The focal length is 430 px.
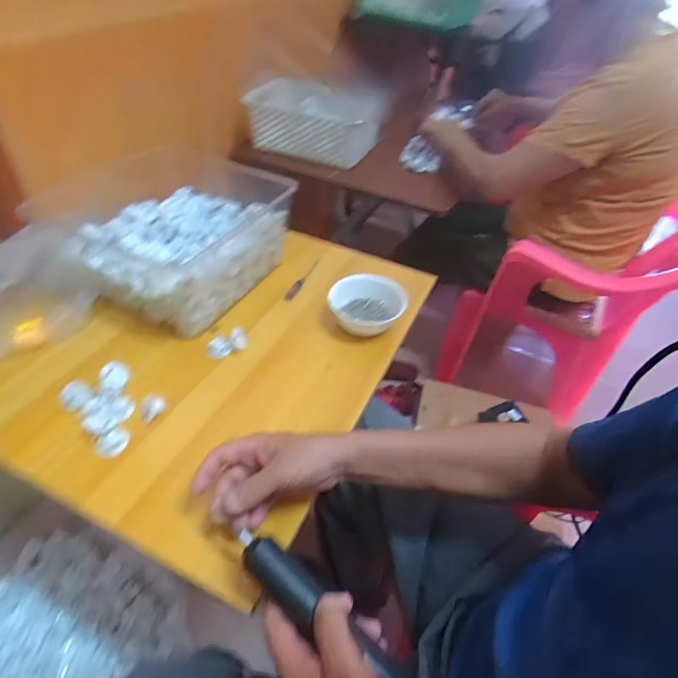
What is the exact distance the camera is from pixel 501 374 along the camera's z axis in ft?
4.683

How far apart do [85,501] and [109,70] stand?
2.527 feet

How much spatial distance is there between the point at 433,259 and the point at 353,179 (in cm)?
28.3

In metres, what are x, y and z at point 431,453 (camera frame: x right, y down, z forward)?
(0.095, 0.118, 0.447)

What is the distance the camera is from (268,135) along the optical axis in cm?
104.9

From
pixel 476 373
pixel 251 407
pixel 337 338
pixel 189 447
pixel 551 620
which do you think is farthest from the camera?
pixel 476 373

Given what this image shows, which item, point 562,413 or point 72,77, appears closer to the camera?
point 72,77

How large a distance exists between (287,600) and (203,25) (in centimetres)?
89.0

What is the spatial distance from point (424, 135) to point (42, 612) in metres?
1.295

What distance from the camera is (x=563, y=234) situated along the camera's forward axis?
2.935 feet

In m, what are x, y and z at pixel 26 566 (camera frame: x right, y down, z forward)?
(-0.604, 0.440, 0.840)

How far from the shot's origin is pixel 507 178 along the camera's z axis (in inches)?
33.23

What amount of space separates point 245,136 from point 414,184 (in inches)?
16.40

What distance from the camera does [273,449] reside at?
1.415 ft

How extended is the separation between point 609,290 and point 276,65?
0.860 meters

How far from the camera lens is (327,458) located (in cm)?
42.6

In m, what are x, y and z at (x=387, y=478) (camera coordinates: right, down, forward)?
(0.050, 0.143, 0.448)

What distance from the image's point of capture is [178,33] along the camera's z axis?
0.771m

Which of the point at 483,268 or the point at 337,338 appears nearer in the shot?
the point at 337,338

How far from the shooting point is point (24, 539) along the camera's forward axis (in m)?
0.895

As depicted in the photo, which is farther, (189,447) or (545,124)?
(545,124)

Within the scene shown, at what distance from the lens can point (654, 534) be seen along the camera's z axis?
0.291 meters

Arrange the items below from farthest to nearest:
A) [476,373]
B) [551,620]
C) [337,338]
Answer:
1. [476,373]
2. [337,338]
3. [551,620]
